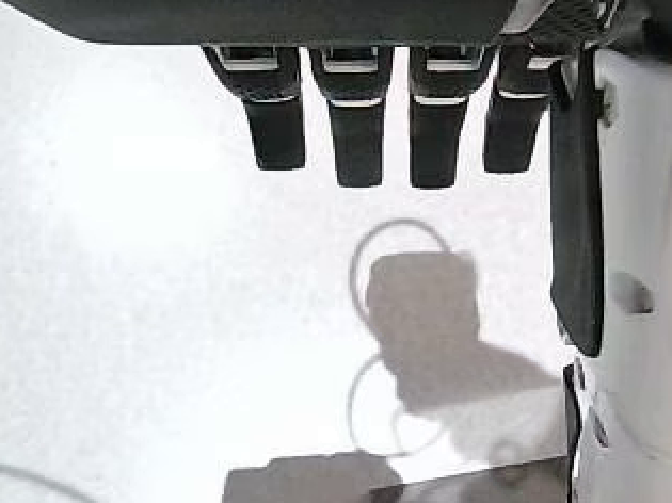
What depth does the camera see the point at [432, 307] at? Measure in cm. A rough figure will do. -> 55 centimetres
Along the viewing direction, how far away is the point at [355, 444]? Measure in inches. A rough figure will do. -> 21 inches
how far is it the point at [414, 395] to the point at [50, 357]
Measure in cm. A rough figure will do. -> 28 centimetres
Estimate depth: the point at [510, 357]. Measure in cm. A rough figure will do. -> 54 centimetres
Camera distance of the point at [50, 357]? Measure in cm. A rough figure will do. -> 57 centimetres
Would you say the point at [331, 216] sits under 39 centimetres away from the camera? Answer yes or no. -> no
